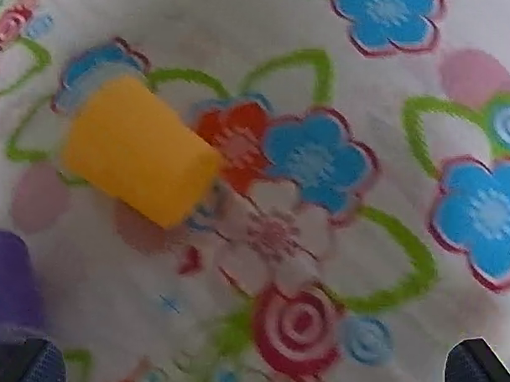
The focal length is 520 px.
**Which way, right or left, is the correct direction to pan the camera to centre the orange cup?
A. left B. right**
A

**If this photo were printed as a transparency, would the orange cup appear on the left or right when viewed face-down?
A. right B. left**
A

